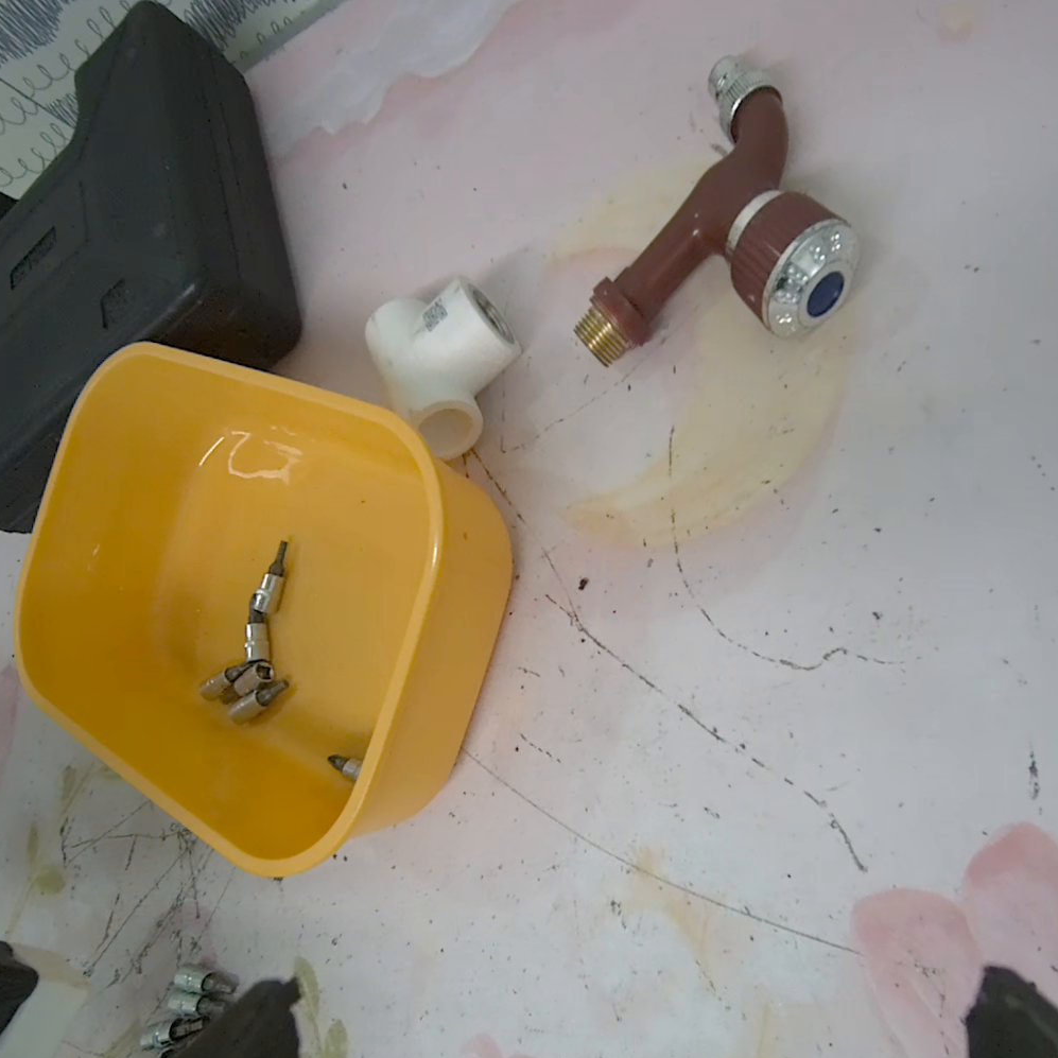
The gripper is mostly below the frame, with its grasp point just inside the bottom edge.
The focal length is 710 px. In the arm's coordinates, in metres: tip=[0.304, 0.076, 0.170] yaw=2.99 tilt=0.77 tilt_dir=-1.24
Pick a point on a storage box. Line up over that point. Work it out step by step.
Storage box: at (469, 624)
Going straight down, the gripper lands at: (825, 863)
Gap right in the image ≈ -0.121 m
Gap up in the image ≈ 0.077 m
Image right, in the arm's axes = (cos(yaw), sin(yaw)) = (cos(2.99), sin(2.99)) = (-0.989, 0.151)
Image up, in the arm's axes = (-sin(yaw), cos(yaw)) = (-0.151, -0.989)
Move = gap right * image right + gap up * image up = -0.121 * (-0.989, 0.151) + 0.077 * (-0.151, -0.989) = (0.108, -0.094) m
Target = tip + move = (0.304, 0.076) + (0.108, -0.094) = (0.412, -0.018) m
Length of the move = sqrt(0.108^2 + (-0.094)^2) = 0.143 m
Lined up before moving (within 0.02 m)? 0.143 >= 0.02, so no
